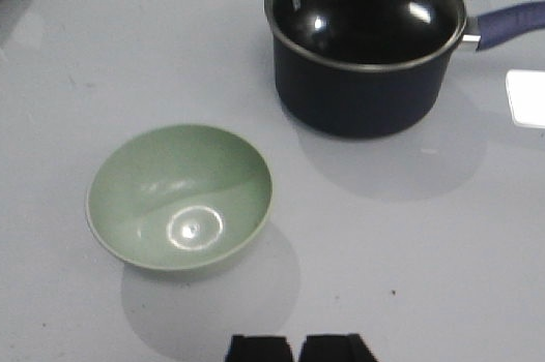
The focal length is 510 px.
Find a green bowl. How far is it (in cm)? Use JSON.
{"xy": [180, 197], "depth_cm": 43.3}
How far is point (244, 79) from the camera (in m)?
0.51
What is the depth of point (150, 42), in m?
0.54
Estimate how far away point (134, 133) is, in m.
0.47
